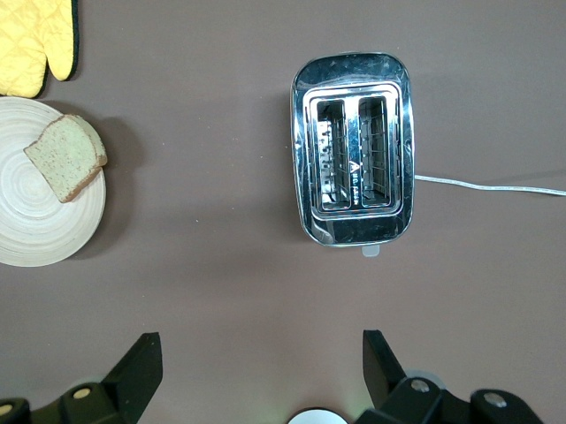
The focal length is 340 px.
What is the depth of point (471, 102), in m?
0.589
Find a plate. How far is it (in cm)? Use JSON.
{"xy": [44, 230], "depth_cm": 64.8}
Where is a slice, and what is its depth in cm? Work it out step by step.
Position in the image: (67, 154)
Endpoints: (43, 131), (91, 179)
Size in the image = √((91 - 43)² + (179 - 131)²) = 68 px
True size ≈ 12.5 cm
Depth = focal length · true size / size in the image = 340 · 12.5 / 68 = 62.5 cm
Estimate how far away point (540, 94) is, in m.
0.581
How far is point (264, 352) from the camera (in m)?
0.696
